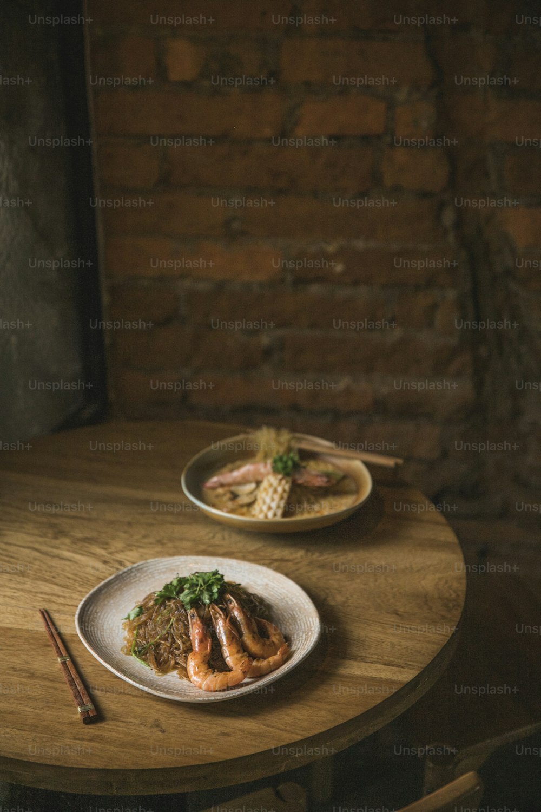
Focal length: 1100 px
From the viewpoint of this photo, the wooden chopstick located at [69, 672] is 1.18 meters away.
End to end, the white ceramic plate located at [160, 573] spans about 0.28 meters.
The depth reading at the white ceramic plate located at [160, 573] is 1.33 meters.
